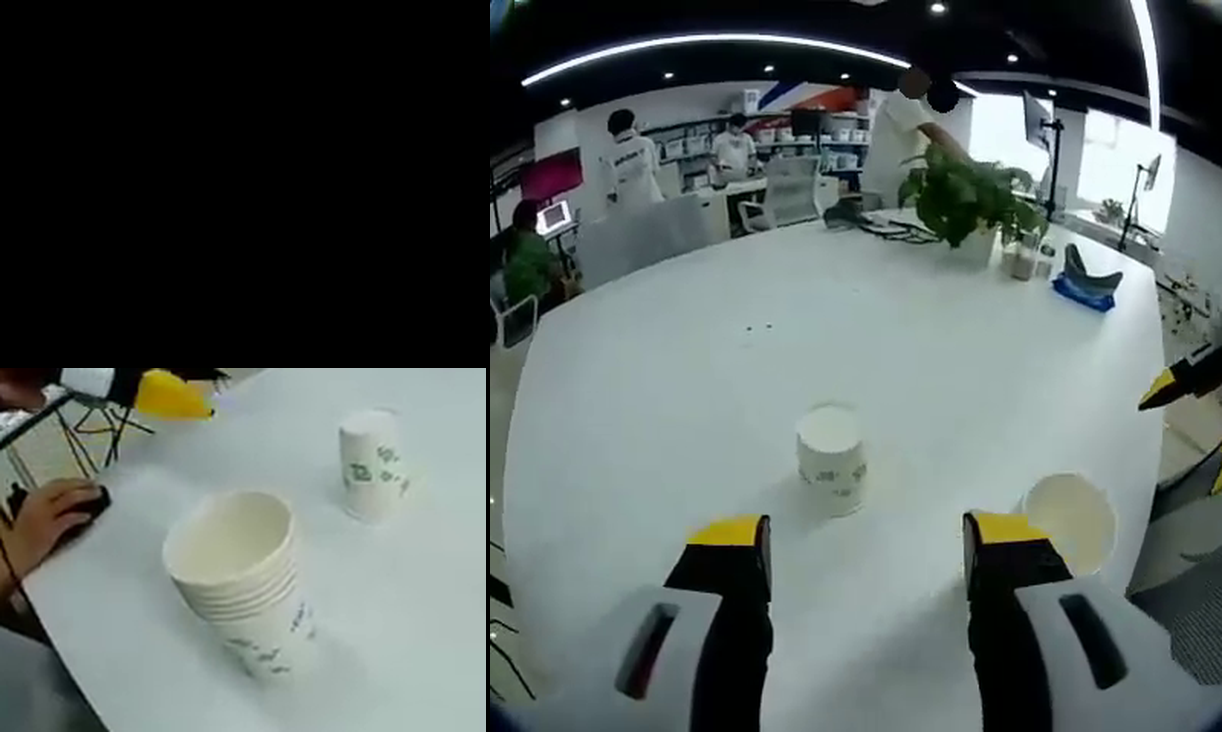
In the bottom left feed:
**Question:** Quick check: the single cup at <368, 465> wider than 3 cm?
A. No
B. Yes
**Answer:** B.

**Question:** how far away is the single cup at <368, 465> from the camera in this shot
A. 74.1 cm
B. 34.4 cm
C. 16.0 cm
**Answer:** B.

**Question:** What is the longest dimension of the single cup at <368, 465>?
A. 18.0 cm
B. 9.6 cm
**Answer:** B.

